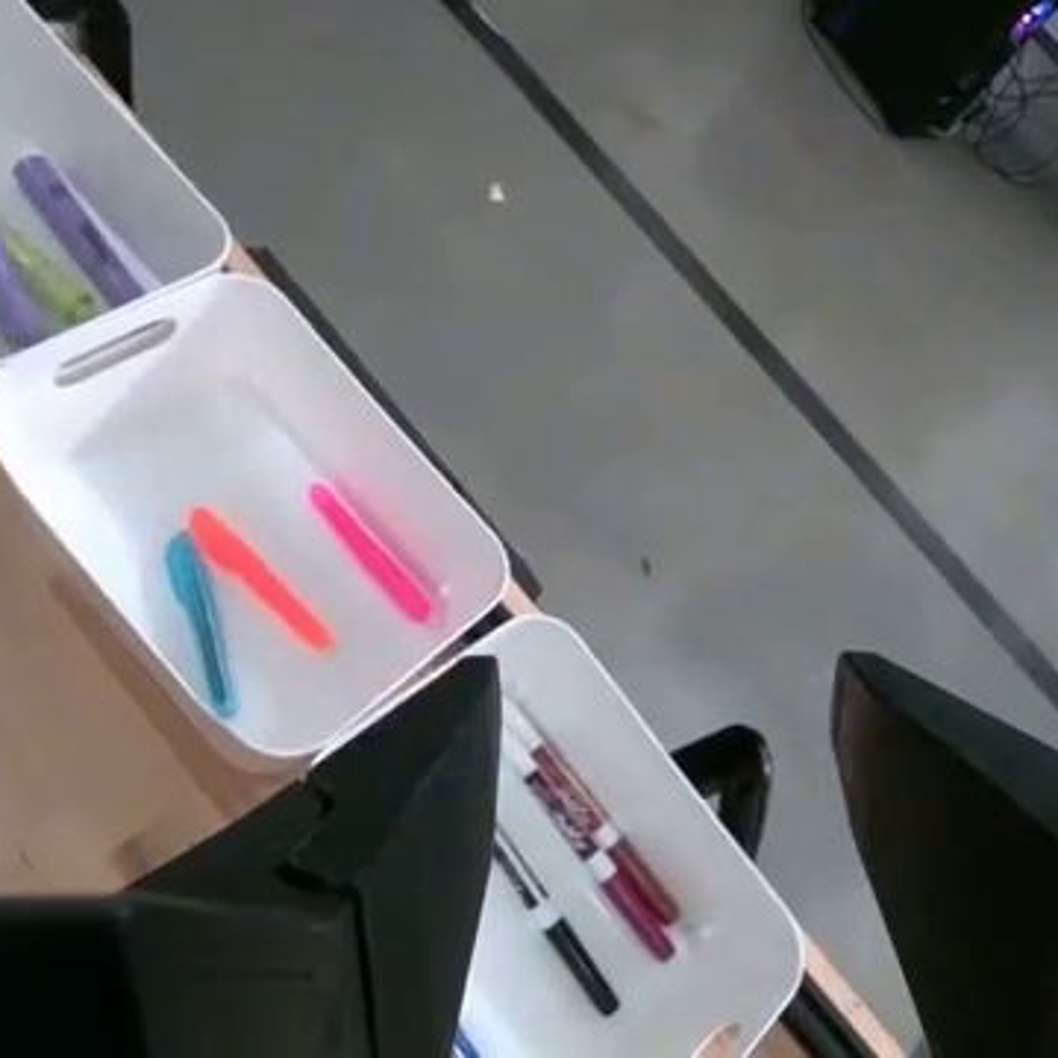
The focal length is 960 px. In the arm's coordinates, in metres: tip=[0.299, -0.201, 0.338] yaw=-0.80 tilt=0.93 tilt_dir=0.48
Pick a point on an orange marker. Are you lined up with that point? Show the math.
Orange marker: at (227, 553)
Going straight down, the gripper lands at: (313, 964)
Gap right in the image ≈ -0.064 m
Gap up in the image ≈ 0.172 m
Image right, in the arm's axes = (cos(yaw), sin(yaw)) = (cos(-0.80), sin(-0.80)) = (0.697, -0.717)
Image up, in the arm's axes = (-sin(yaw), cos(yaw)) = (0.717, 0.697)
Move = gap right × image right + gap up × image up = -0.064 × (0.697, -0.717) + 0.172 × (0.717, 0.697) = (0.079, 0.166) m
Goal = tip + move = (0.299, -0.201) + (0.079, 0.166) = (0.378, -0.035) m
Length of the move = √(0.079² + 0.166²) = 0.184 m
Lined up (within 0.02 m)? 0.184 ≥ 0.02, so no
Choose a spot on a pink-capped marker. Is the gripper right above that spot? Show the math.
Pink-capped marker: at (383, 568)
Going straight down, the gripper lands at: (313, 964)
Gap right in the image ≈ 0.009 m
Gap up in the image ≈ 0.178 m
Image right, in the arm's axes = (cos(yaw), sin(yaw)) = (cos(-0.80), sin(-0.80)) = (0.697, -0.717)
Image up, in the arm's axes = (-sin(yaw), cos(yaw)) = (0.717, 0.697)
Move = gap right × image right + gap up × image up = 0.009 × (0.697, -0.717) + 0.178 × (0.717, 0.697) = (0.134, 0.118) m
Goal = tip + move = (0.299, -0.201) + (0.134, 0.118) = (0.433, -0.083) m
Length of the move = √(0.134² + 0.118²) = 0.179 m
Lined up (within 0.02 m)? 0.179 ≥ 0.02, so no
